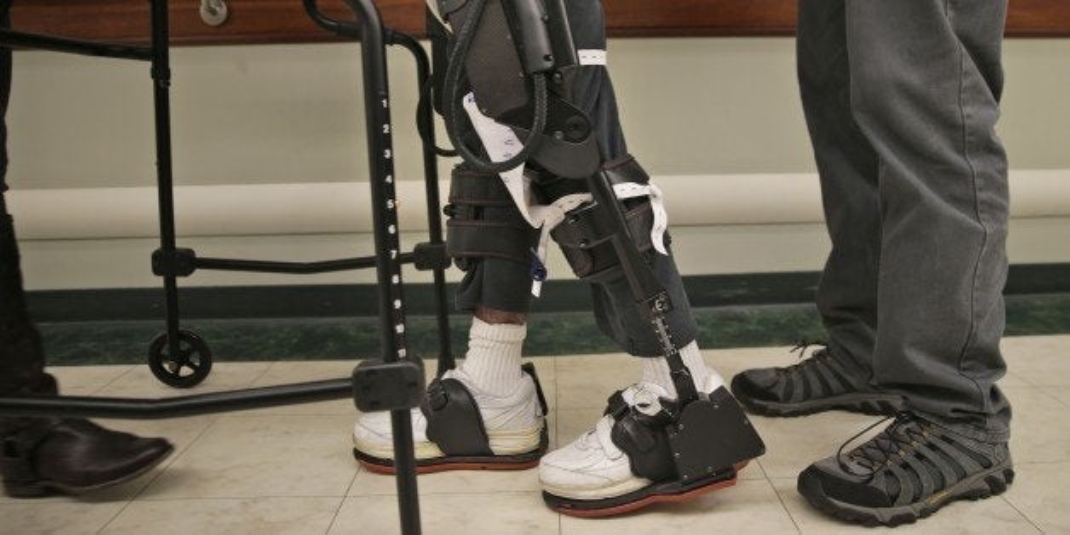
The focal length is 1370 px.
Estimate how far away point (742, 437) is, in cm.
187.8
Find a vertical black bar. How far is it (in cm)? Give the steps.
Pixel: (430, 189)
Edges: (409, 36), (447, 367)
Span in pixels = √((447 − 409)² + (367 − 36)²) = 333 px
Real span ≈ 53.9 cm
Distance = focal length × real span / span in pixels = 1370 × 53.9 / 333 = 221.8 cm
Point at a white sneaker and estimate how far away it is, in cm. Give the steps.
Pixel: (496, 416)
Edges: (353, 442), (544, 414)
Span in pixels = √((544 − 353)² + (442 − 414)²) = 193 px
Real span ≈ 28.7 cm
Distance = focal length × real span / span in pixels = 1370 × 28.7 / 193 = 203.7 cm
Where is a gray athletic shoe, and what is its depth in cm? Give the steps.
Pixel: (905, 474)
Edges: (799, 489), (1009, 459)
Span in pixels = √((1009 − 799)² + (489 − 459)²) = 212 px
Real span ≈ 28.9 cm
Distance = focal length × real span / span in pixels = 1370 × 28.9 / 212 = 186.8 cm
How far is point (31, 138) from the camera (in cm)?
286.9
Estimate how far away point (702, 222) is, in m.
2.873
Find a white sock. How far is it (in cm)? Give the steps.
Pixel: (692, 365)
Edges: (643, 368), (719, 373)
Span in pixels = √((719 − 643)² + (373 − 368)²) = 76 px
Real span ≈ 10.6 cm
Distance = focal length × real span / span in pixels = 1370 × 10.6 / 76 = 191.1 cm
